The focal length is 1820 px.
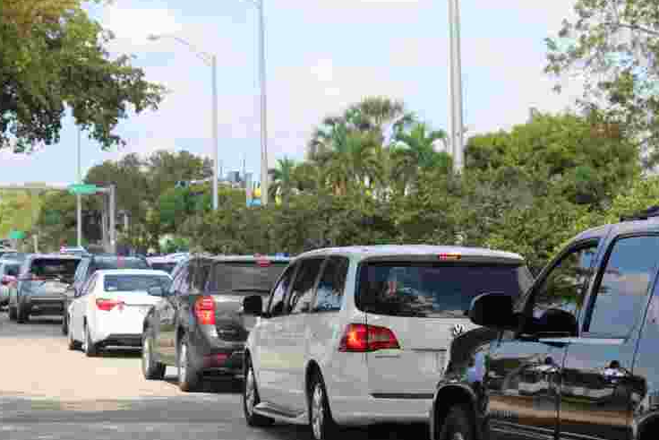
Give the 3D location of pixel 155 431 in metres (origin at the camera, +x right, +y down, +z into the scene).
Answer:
(-1.67, 2.03, 17.39)

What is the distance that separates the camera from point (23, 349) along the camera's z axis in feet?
106

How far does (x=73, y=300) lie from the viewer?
106ft

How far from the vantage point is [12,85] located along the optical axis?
128 ft

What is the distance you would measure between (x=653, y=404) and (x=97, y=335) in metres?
22.2

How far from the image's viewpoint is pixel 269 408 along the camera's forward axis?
1725 cm

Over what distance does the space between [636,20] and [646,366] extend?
38452 millimetres

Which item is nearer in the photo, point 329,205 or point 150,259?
point 329,205

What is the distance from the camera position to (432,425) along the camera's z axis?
1131 centimetres

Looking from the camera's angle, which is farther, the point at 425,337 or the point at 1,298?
the point at 1,298

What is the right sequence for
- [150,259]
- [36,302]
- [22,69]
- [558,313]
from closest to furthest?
[558,313] < [22,69] < [36,302] < [150,259]

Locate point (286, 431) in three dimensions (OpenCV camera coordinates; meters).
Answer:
(-0.42, 2.07, 17.77)

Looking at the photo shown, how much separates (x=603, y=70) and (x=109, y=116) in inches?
497

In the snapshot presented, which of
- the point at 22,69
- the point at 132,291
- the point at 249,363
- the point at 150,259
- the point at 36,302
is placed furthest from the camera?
the point at 150,259

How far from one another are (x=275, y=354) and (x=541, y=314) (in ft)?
24.6

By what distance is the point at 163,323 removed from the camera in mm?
23722

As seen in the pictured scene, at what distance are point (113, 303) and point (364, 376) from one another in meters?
15.2

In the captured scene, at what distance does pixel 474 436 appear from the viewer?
1050 centimetres

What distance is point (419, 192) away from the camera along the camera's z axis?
31206mm

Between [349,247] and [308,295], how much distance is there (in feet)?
2.59

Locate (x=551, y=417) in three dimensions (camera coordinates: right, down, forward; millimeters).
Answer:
(1129, 1004, 9255)

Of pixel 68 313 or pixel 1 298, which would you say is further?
pixel 1 298

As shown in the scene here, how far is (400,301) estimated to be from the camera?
582 inches
